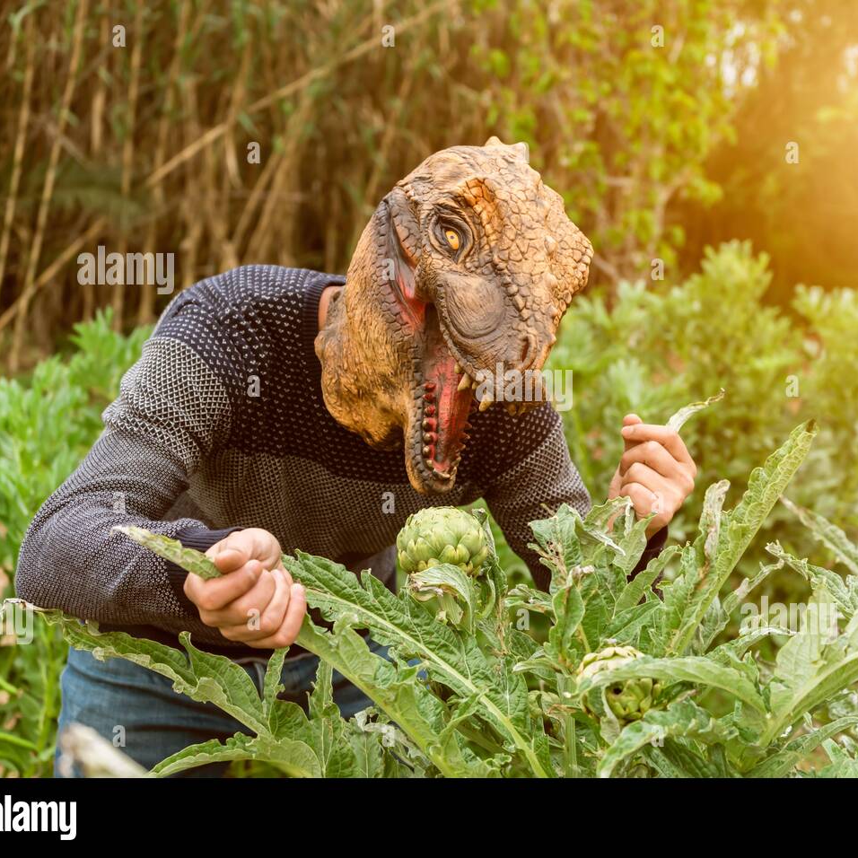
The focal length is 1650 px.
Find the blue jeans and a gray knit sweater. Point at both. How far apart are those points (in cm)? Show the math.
Blue jeans: pixel (170, 710), depth ≈ 220.2 cm
Gray knit sweater: pixel (255, 462), depth ≈ 203.9 cm
Difference in the image plane ≈ 36.1 cm
Depth difference = 220.2 - 203.9 = 16.3 cm
Total distance = √(difference in the image plane² + depth difference²) = √(36.1² + 16.3²) = 39.6 cm
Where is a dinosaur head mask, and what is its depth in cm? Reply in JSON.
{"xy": [450, 302], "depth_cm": 157.2}
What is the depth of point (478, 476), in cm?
207.7
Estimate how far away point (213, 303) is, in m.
2.00
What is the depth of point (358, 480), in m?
2.06
